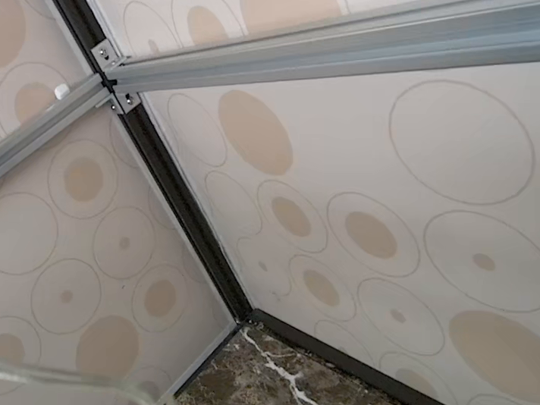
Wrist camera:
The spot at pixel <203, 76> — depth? 495 millimetres.
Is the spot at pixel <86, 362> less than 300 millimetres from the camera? Nope.
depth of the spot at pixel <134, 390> 717 millimetres.
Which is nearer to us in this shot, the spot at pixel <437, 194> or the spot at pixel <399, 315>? The spot at pixel <437, 194>.
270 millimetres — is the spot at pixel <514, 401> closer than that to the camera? Nope.
